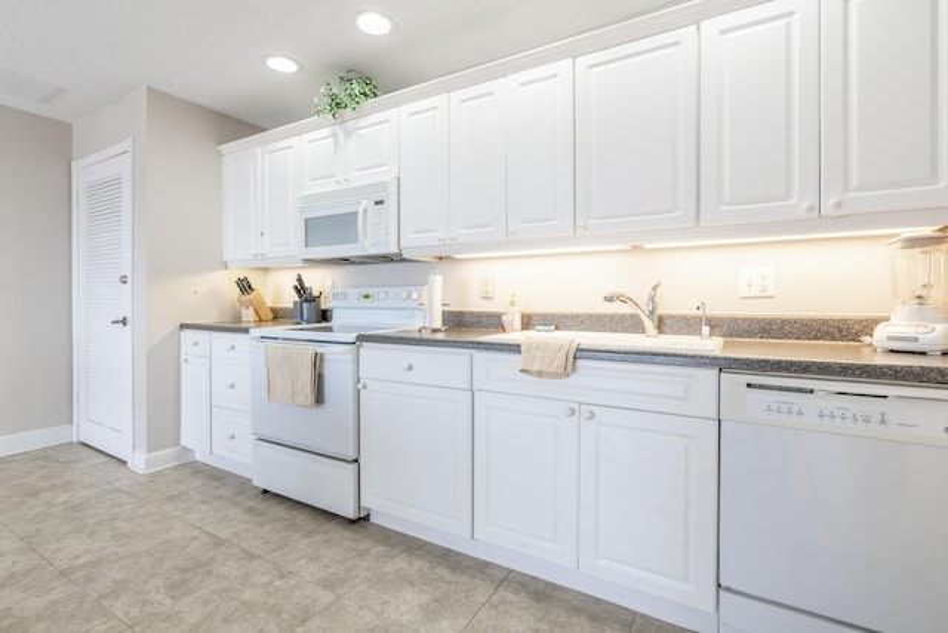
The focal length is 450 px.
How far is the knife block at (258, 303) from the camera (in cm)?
338.1
